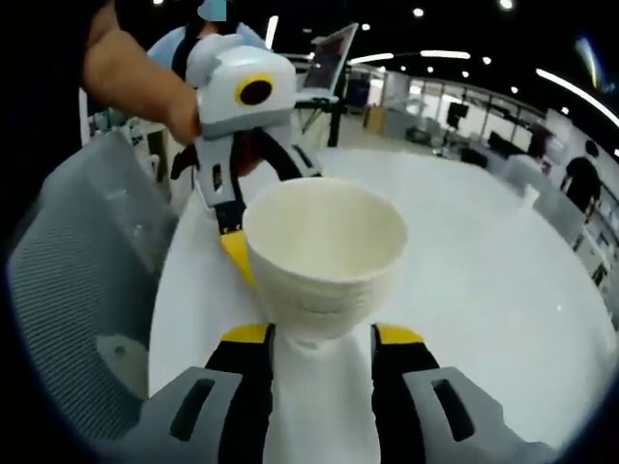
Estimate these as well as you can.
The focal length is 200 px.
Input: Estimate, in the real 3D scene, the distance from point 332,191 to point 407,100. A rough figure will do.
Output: 6.4 m
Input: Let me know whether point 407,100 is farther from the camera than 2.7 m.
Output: yes
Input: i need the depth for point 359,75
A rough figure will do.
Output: 4.8 m
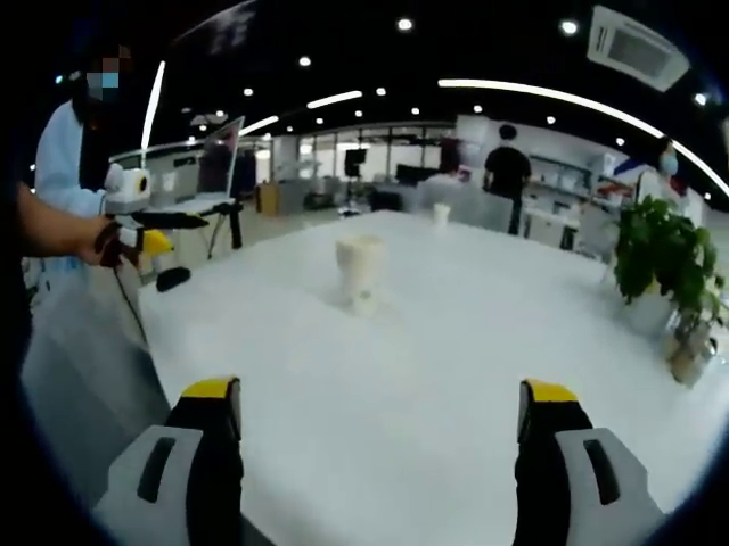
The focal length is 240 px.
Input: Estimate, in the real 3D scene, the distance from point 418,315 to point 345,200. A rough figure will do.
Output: 5.7 m
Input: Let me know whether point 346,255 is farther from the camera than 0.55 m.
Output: no
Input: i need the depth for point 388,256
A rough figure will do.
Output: 0.6 m
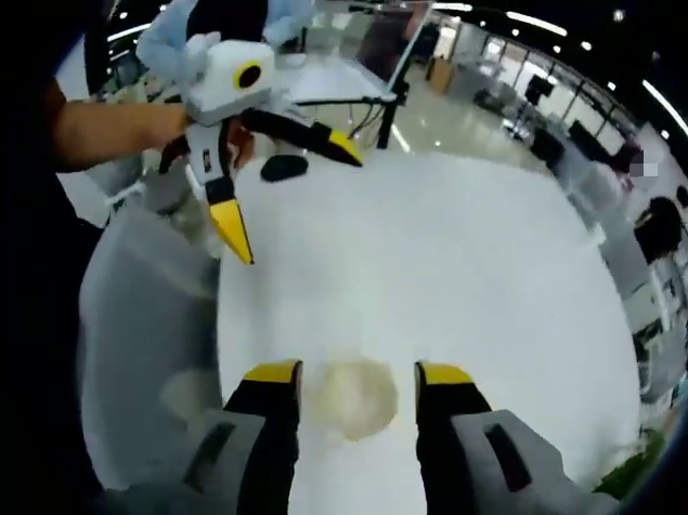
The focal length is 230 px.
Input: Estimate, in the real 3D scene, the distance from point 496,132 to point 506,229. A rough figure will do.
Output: 4.2 m
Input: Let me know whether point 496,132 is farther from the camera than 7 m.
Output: no
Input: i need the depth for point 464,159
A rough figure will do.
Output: 0.6 m
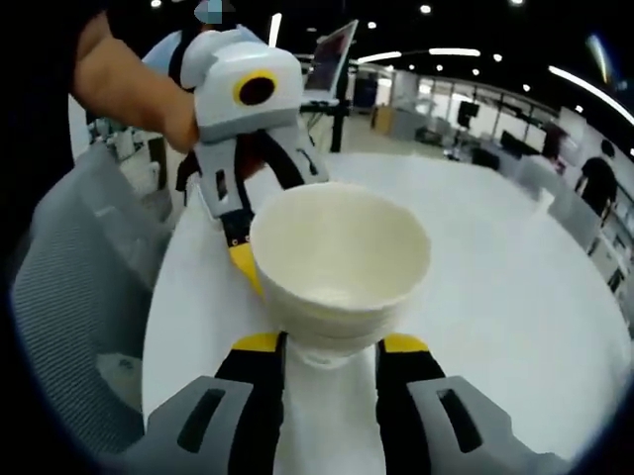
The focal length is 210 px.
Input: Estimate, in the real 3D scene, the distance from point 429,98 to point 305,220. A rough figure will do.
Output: 6.4 m
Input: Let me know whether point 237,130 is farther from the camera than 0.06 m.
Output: yes
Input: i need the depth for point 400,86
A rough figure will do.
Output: 4.5 m
